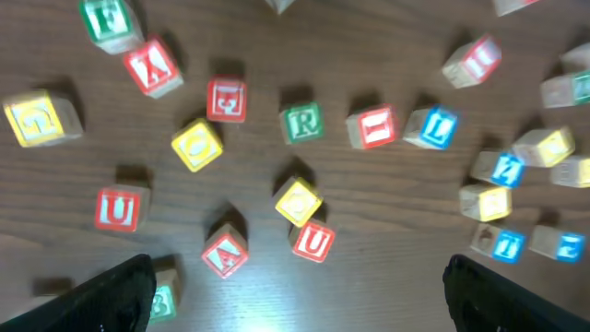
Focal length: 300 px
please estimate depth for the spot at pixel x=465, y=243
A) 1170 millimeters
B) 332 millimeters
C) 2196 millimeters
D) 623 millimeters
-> B
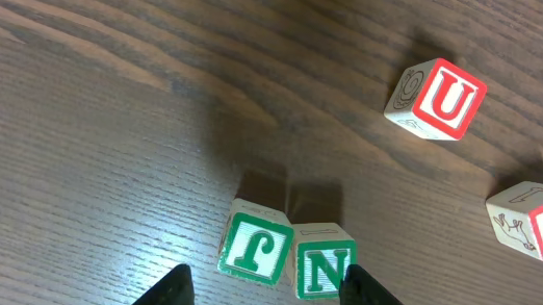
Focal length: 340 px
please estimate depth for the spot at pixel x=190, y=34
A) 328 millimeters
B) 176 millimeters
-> B
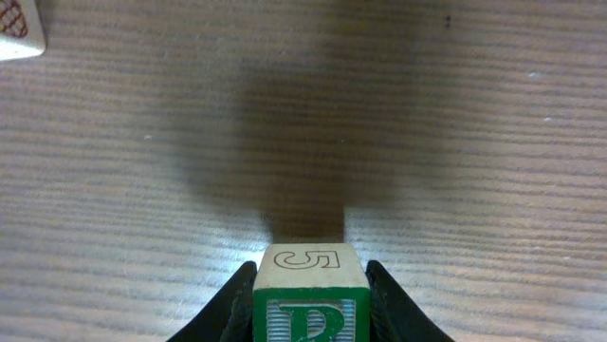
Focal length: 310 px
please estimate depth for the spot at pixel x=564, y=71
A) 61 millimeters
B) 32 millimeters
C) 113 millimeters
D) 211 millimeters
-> C
